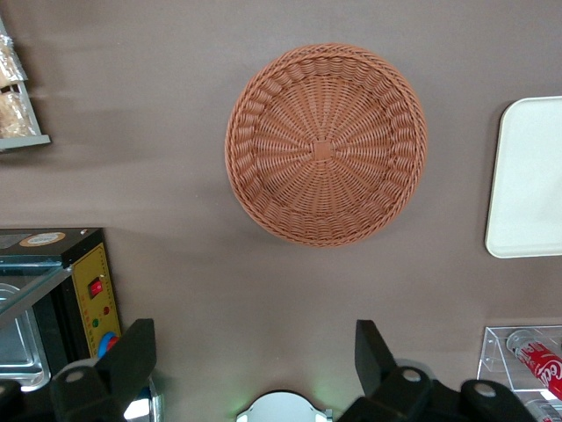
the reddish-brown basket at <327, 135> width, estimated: 11.3 inches
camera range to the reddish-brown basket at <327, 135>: 20.8 inches
